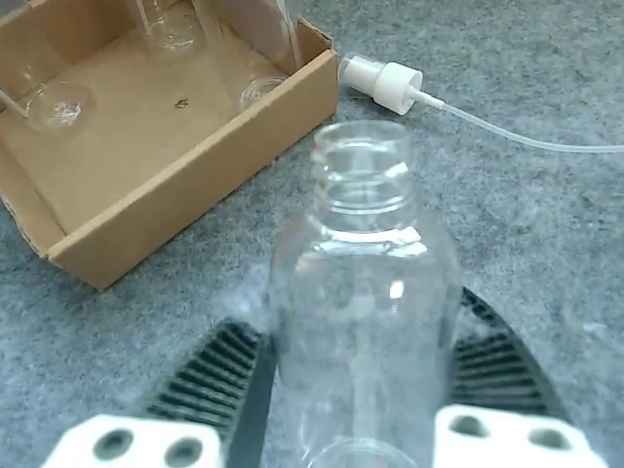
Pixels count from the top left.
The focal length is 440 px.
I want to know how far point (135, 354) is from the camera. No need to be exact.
The camera is 0.19 m from point (135, 354).
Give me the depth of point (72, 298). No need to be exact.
Maybe 0.20 m.
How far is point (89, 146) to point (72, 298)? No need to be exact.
I'd say 0.09 m.
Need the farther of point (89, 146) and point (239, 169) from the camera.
Farther: point (89, 146)
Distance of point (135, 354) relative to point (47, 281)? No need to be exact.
That's roughly 0.06 m.
